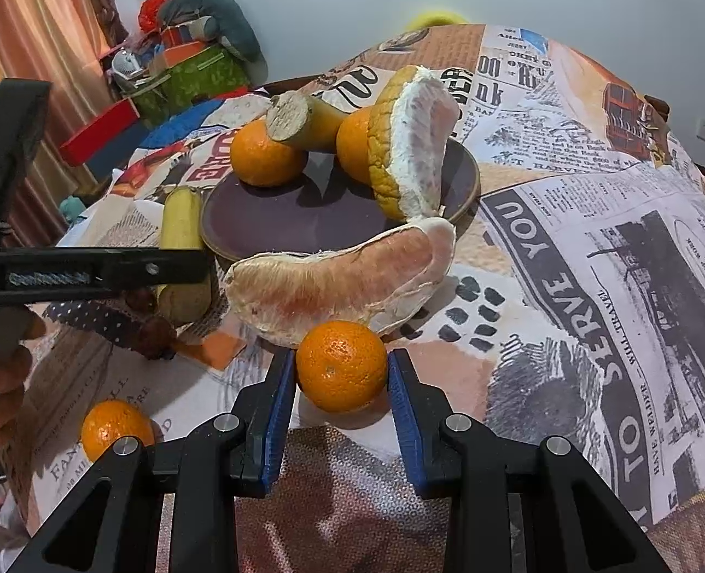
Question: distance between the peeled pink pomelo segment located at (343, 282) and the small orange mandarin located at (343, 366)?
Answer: Around 4.4 centimetres.

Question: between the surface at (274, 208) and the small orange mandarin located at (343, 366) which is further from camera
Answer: The surface at (274, 208), it's more distant.

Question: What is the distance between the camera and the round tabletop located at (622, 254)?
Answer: 15.1 centimetres.

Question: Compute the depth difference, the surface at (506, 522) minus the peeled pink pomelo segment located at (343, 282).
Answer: Depth difference is -9.7 centimetres.

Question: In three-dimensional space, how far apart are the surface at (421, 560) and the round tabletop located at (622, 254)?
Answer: I get 18.5 centimetres.

